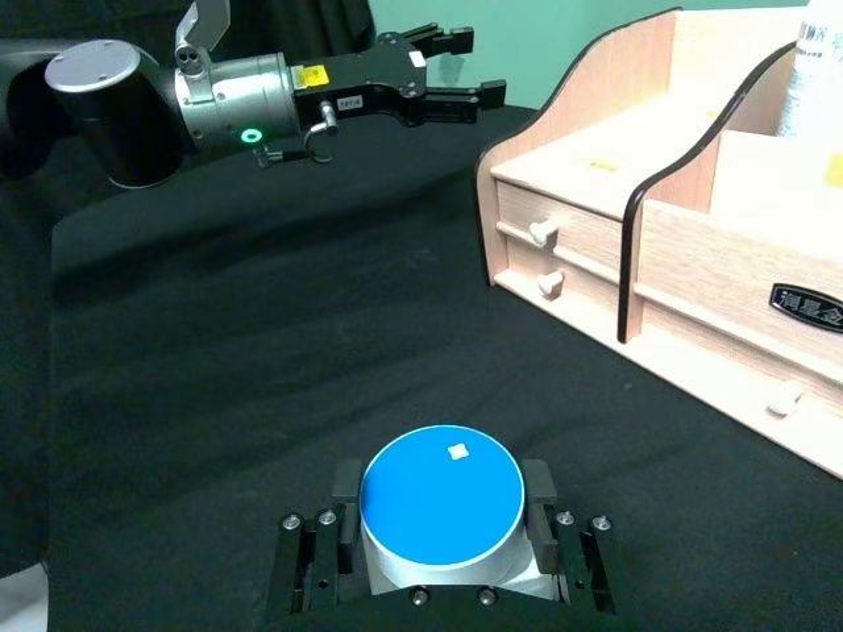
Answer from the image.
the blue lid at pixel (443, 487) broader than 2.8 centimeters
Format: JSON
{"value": true}
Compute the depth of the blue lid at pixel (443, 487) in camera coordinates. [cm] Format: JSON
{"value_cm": 14.7}
